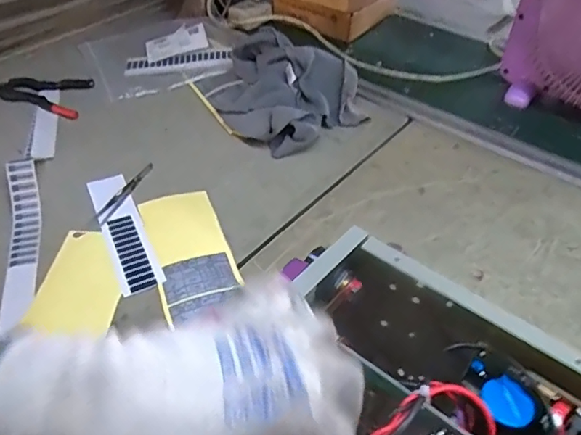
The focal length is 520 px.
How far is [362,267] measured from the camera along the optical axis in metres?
0.451

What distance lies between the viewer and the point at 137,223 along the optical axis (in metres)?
0.608

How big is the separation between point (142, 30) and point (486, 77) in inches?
24.14

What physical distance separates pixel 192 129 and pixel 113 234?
0.690 ft

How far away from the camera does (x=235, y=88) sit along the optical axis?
0.822 metres

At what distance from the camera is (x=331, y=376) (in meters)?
0.246

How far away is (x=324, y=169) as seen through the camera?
70.1 centimetres

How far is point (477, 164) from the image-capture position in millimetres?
721

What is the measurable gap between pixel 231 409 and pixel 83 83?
0.746 m

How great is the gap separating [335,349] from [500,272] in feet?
1.233

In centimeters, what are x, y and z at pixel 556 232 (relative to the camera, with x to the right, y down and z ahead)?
(31.8, 1.8, 62.4)

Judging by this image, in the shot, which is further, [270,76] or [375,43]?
[375,43]

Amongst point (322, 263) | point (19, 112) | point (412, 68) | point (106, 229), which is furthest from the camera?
point (412, 68)

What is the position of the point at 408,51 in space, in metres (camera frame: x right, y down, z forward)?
(0.224, -0.317, 0.992)

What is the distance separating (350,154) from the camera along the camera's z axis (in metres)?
0.729

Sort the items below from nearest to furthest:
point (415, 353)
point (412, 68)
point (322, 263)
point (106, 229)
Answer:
point (322, 263) → point (415, 353) → point (106, 229) → point (412, 68)

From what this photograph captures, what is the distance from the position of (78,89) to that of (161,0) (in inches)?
15.12

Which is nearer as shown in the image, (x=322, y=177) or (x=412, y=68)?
(x=322, y=177)

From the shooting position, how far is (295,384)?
0.704 feet

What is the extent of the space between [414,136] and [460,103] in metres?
0.146

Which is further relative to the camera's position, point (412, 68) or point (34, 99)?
point (412, 68)

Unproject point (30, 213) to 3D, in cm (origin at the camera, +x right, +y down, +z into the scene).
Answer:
(-29.9, -0.5, 60.2)

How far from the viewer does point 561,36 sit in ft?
2.450
